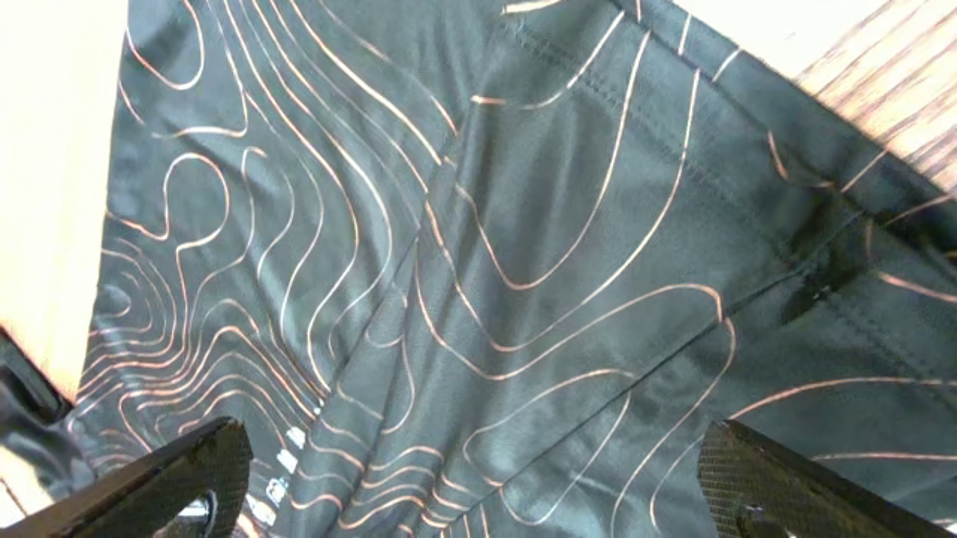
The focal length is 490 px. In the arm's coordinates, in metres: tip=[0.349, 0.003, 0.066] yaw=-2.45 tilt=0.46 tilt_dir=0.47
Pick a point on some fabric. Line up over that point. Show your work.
Fabric: pixel (506, 241)
Going straight down, the gripper lands at: (576, 306)
Gap right in the picture ≈ -0.025 m
Gap up in the picture ≈ 0.020 m
Picture right, in the arm's axes = (cos(yaw), sin(yaw)) = (cos(-2.45), sin(-2.45)) = (-0.770, -0.638)
Picture up, in the arm's axes = (-sin(yaw), cos(yaw)) = (0.638, -0.770)
Move = gap right × picture right + gap up × picture up = -0.025 × (-0.770, -0.638) + 0.020 × (0.638, -0.770) = (0.032, 0.001) m
Target = tip + move = (0.349, 0.003) + (0.032, 0.001) = (0.381, 0.004) m
Length of the move = √(0.032² + 0.001²) = 0.032 m
Lined up already (within 0.02 m)? 0.032 ≥ 0.02, so no
